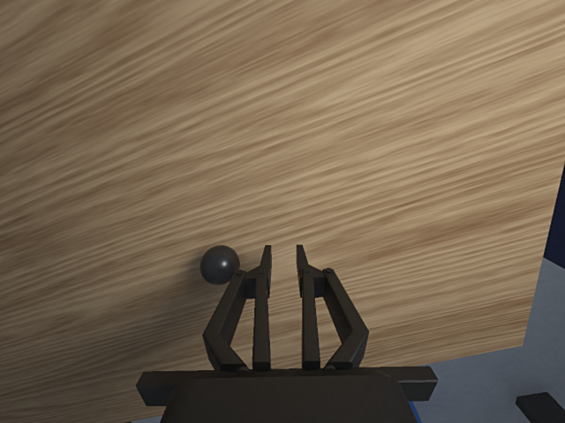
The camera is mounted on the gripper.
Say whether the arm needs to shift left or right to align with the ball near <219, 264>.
left
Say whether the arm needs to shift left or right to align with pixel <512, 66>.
right
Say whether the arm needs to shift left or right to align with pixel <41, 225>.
left
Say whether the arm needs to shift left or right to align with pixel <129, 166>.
left
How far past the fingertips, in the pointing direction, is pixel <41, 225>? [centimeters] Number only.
4
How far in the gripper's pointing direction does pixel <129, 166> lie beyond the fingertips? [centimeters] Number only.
4
